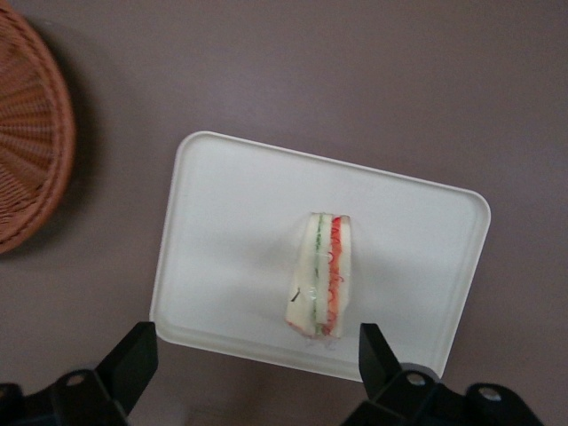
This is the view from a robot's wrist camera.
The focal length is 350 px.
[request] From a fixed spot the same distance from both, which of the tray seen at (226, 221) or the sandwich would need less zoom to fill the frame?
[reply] the tray
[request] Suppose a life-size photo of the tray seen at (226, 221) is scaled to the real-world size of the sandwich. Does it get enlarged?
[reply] no
